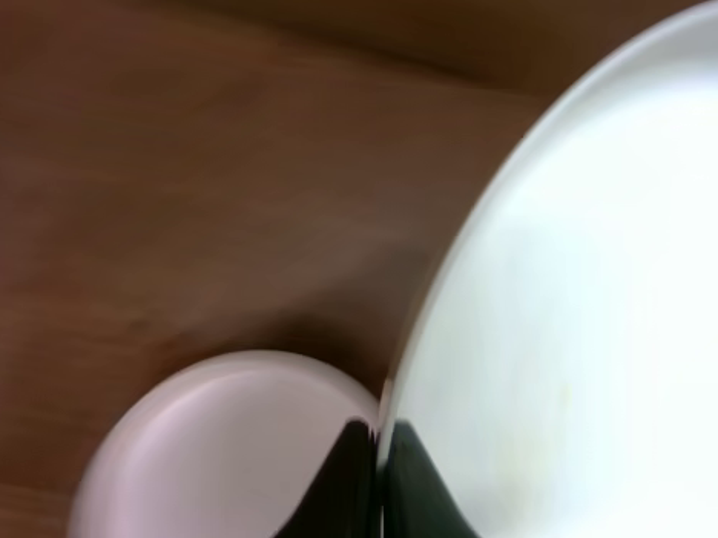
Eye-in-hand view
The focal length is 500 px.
Guess how far pixel (333,299) is from the lens.
a: 641 millimetres b: 1993 millimetres c: 1130 millimetres d: 363 millimetres

d

Report the point-to-point distance between pixel (106,224) and pixel (206,503).
a: 134 millimetres b: 201 millimetres c: 302 millimetres d: 453 millimetres

b

For this image, determine the depth of pixel (301,478).
a: 103 millimetres b: 322 millimetres c: 182 millimetres

b

I'd like the distance from the camera to pixel (63,383).
a: 161 millimetres b: 39 millimetres c: 80 millimetres d: 327 millimetres

d

